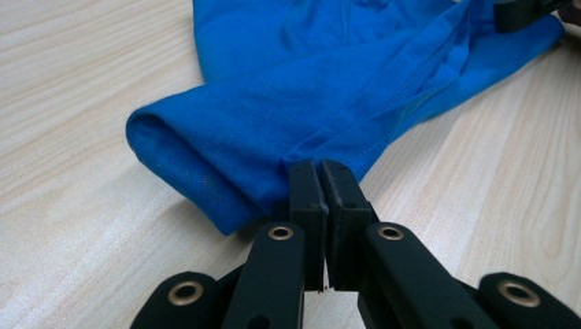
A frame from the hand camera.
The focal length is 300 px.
**Question:** Identify whichever of the surface at (432, 141) and the surface at (369, 191) lies farther from the camera. Answer in a sentence.
**Answer:** I think the surface at (432, 141).

**Question:** How far is the blue garment at (307, 88) from me, looking through this camera in cm? Answer in a sentence.
**Answer:** Its depth is about 15.0cm.

**Question:** What is the distance between the camera and the surface at (156, 198) in cm? Answer in a sentence.
**Answer:** Its depth is about 12.8cm.

**Question:** Which is farther out, the surface at (537, 92) or the surface at (233, 59)? Answer in a sentence.
**Answer:** The surface at (537, 92) is further.

**Question:** What's the z-distance of the surface at (71, 266) from the camera in cm? Tell me briefly.
**Answer:** Close to 10.9cm.

**Question:** What distance is the surface at (284, 76) from the camera at in cm? Answer in a sentence.
**Answer:** It's about 15.0cm away.

**Question:** If I drew a straight line from the blue garment at (307, 88) to the surface at (537, 92), how long would it be in cm? Answer in a sentence.
**Answer:** It's about 18.0cm.

**Question:** What's the as-the-crow-flies distance from the surface at (233, 59) to the surface at (156, 198) in cm? Tell me briefly.
**Answer:** Somewhere around 9.0cm.

